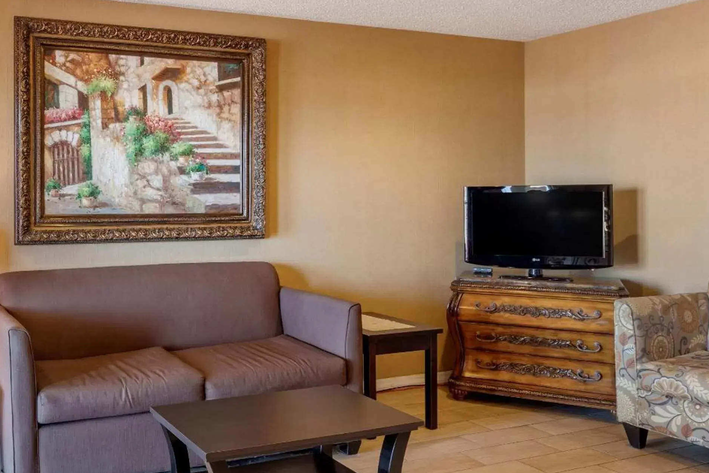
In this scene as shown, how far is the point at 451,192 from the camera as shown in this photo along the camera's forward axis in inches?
209

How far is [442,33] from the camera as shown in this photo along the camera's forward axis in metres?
5.22

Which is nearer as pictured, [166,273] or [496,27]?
[166,273]

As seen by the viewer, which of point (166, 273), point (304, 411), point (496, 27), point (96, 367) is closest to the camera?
point (304, 411)

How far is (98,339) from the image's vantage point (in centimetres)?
394

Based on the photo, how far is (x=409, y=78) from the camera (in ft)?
16.8

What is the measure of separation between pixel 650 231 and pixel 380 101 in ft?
5.77

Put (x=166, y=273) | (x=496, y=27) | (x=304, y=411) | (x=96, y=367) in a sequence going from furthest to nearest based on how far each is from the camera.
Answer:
1. (x=496, y=27)
2. (x=166, y=273)
3. (x=96, y=367)
4. (x=304, y=411)

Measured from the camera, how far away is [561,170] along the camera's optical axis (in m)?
5.30

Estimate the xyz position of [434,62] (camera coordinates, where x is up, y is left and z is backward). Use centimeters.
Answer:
(109, -51, -521)

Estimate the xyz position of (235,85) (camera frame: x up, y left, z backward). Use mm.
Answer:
(833, 659, -4549)

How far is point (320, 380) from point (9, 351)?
135cm

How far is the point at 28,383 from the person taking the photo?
3.08 metres

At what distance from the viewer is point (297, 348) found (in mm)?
3981

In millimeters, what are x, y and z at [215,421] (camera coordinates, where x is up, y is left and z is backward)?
(-628, 474, -2745)

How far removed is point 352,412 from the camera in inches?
114

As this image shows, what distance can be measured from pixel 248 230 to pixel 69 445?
1727 mm

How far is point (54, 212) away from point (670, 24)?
3463mm

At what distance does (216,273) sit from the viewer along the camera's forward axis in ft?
14.2

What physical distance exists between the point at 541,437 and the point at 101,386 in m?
2.19

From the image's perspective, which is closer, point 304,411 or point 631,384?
point 304,411

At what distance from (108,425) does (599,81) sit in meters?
3.50

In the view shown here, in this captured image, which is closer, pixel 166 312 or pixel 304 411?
pixel 304 411
